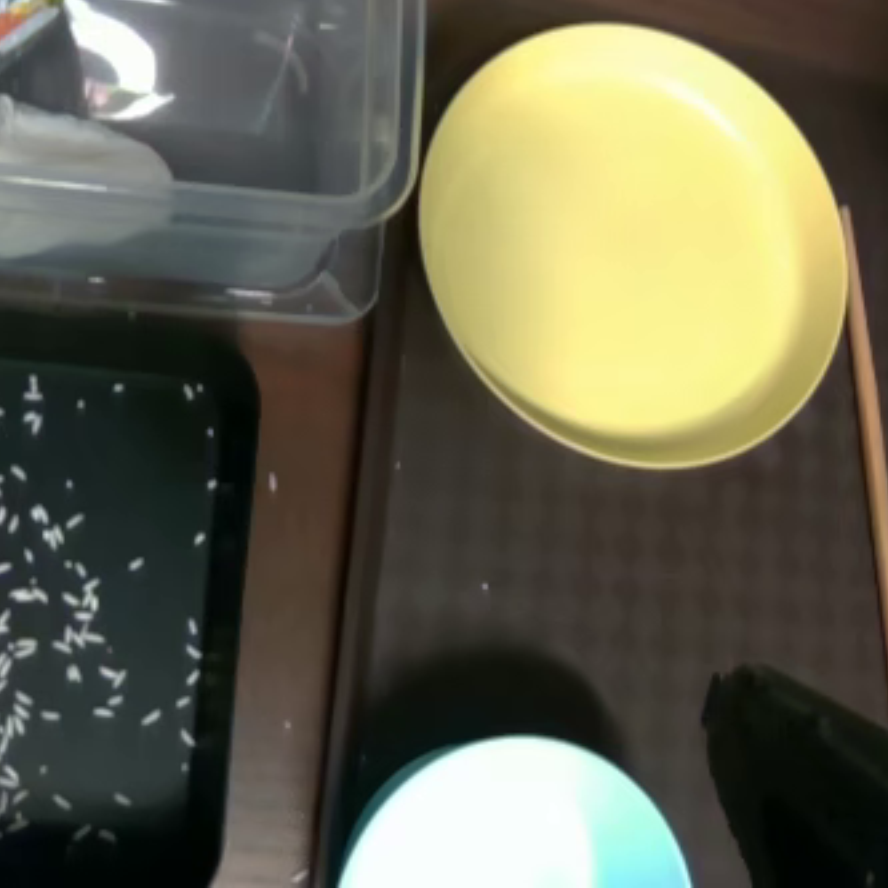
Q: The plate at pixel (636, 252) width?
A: 7.3 in
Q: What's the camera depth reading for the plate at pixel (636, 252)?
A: 14.3 in
